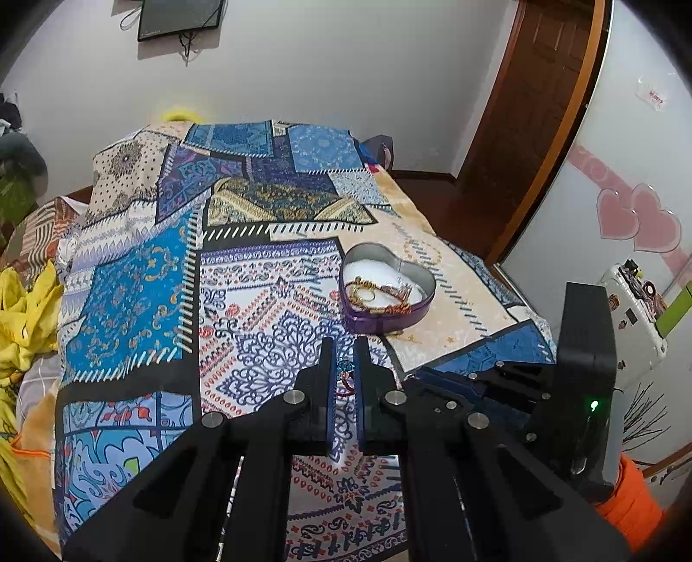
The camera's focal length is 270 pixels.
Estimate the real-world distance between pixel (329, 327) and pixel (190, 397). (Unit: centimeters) 14.1 centimetres.
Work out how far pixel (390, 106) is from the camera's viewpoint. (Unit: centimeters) 141.5 centimetres.
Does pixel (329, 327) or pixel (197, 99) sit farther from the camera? Pixel (197, 99).
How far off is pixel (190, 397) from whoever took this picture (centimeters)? 15.7 centimetres.
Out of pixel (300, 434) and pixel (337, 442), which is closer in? Pixel (300, 434).
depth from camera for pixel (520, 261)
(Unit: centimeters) 110.9 centimetres.
